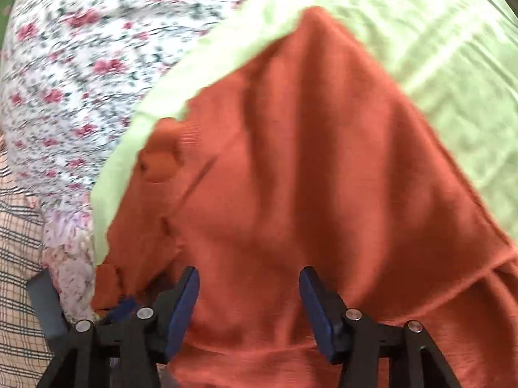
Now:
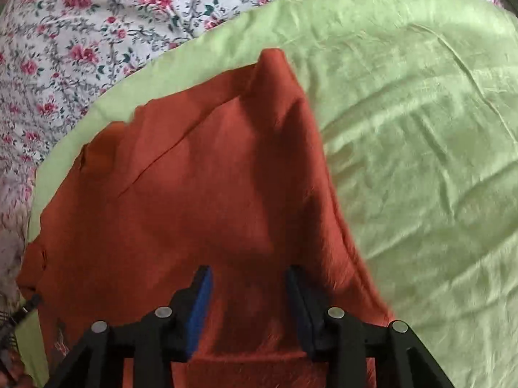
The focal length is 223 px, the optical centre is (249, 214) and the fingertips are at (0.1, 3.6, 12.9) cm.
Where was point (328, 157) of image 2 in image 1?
[413, 94]
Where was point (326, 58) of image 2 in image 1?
[371, 4]
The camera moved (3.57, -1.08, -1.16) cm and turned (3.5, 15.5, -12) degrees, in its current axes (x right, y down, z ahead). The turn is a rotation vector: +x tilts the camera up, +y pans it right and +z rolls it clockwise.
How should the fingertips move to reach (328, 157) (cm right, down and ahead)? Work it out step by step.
Same point in image 1: (413, 94)
Lens distortion: too large to triangulate
Estimated depth ≈ 13.6 cm
Right of the camera ≈ 5.2 cm
Down from the camera ≈ -3.7 cm
Offset = (right, down, depth) - fingertips = (5.2, -3.7, 13.6) - (0.1, 3.6, 12.9) = (5.1, -7.3, 0.7) cm
Would the fingertips close on that exact spot? no
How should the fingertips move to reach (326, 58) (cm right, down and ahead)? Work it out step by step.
Same point in image 1: (371, 4)
Lens distortion: too large to triangulate
Estimated depth ≈ 14.6 cm
Right of the camera ≈ 6.6 cm
Down from the camera ≈ -13.2 cm
Offset = (right, down, depth) - fingertips = (6.6, -13.2, 14.6) - (0.1, 3.6, 12.9) = (6.5, -16.8, 1.7) cm
Would the fingertips close on that exact spot? no
